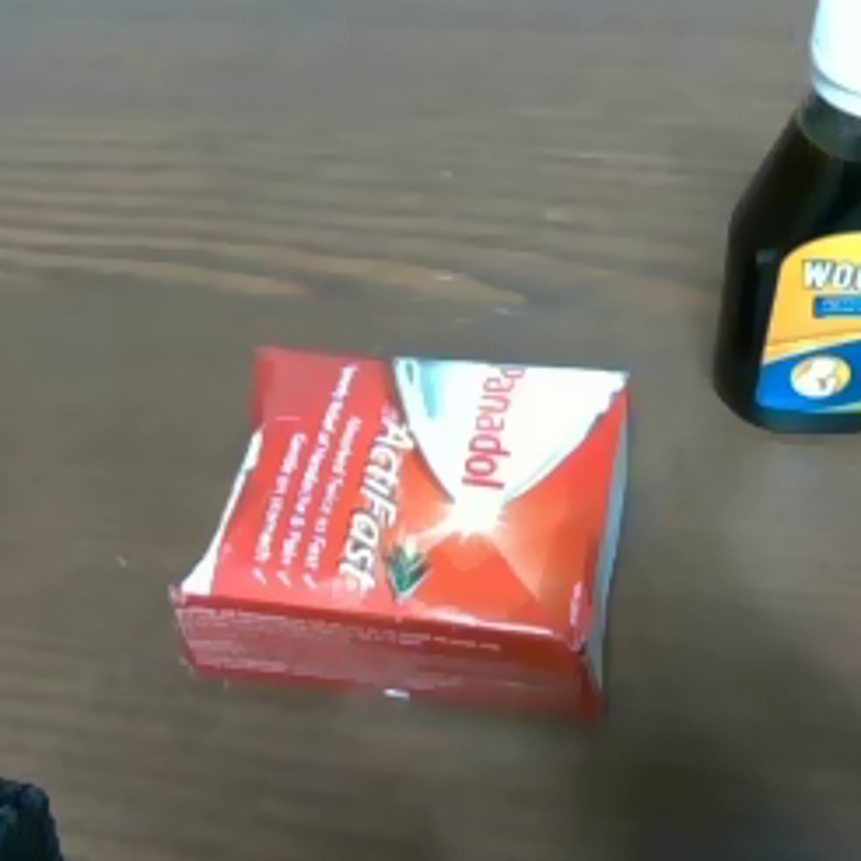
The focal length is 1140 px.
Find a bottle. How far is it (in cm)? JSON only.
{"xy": [852, 201], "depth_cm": 23.0}
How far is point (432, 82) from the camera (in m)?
0.39
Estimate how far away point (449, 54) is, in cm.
39.9
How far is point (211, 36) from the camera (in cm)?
40.7
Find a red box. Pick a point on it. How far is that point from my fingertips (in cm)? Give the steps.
Where the fingertips would meet: at (562, 834), depth: about 9.5 cm
Red box: at (407, 530), depth: about 22.3 cm
Ahead = object depth - fingertip depth = 22.3 - 9.5 = 12.8 cm
Right of the fingertips: about -3.2 cm
Down from the fingertips: about -1.4 cm
Total distance = sqrt(ahead^2 + right^2 + down^2) = sqrt(12.8^2 + (-3.2)^2 + (-1.4)^2) = 13.3 cm
